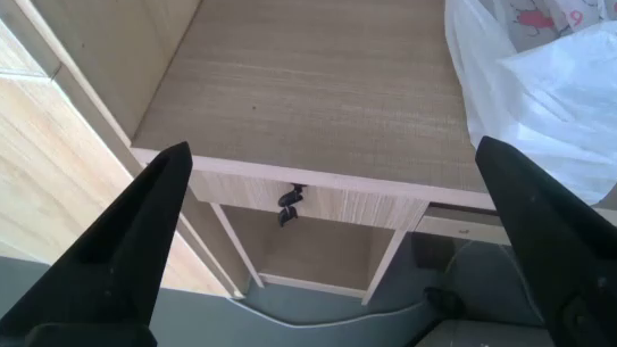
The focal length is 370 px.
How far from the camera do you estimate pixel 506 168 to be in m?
0.11

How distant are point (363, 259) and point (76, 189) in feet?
1.84

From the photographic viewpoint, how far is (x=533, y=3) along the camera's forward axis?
1.330ft

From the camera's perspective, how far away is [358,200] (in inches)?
14.19

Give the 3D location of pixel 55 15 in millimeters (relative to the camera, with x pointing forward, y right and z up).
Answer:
(220, -159, 99)

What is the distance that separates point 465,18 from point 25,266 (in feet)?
3.58

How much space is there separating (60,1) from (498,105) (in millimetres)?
311

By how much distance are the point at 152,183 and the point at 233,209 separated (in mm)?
450

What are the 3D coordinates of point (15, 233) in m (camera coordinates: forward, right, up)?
(0.571, -0.474, -0.098)

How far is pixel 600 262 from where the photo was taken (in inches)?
3.04

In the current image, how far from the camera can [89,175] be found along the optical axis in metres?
0.35

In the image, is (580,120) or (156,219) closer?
(156,219)

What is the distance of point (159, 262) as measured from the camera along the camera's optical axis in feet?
0.32

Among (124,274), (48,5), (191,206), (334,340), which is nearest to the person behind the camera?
(124,274)

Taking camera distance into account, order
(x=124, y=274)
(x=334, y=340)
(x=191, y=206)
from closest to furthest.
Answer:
1. (x=124, y=274)
2. (x=191, y=206)
3. (x=334, y=340)

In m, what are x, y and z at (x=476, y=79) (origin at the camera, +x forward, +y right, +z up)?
(0.305, 0.138, 0.078)

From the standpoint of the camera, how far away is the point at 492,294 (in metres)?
0.82

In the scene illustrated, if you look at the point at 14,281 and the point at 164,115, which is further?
the point at 14,281

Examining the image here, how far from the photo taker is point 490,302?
81.6 centimetres

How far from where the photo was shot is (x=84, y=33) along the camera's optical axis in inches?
9.72

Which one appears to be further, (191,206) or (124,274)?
(191,206)

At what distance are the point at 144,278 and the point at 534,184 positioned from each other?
4.03 inches

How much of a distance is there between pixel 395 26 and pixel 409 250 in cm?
60.7
